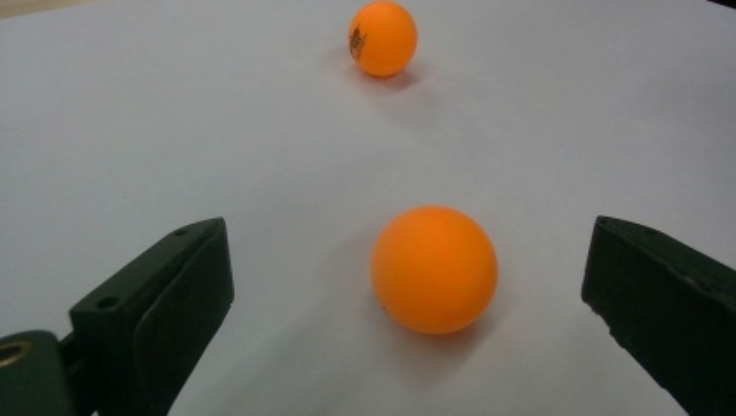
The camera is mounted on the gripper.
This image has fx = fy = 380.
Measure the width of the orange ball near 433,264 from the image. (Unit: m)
0.037
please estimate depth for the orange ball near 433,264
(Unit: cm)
10.5
